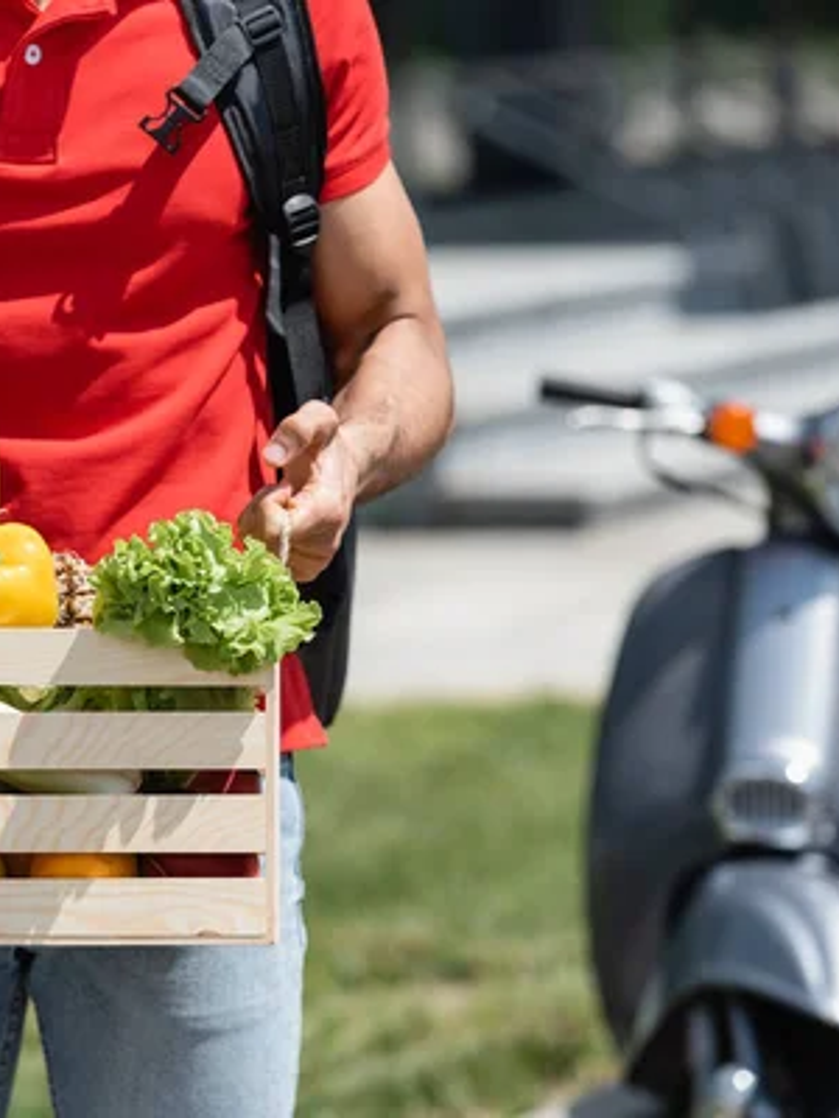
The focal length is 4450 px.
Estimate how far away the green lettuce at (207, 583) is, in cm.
333.9
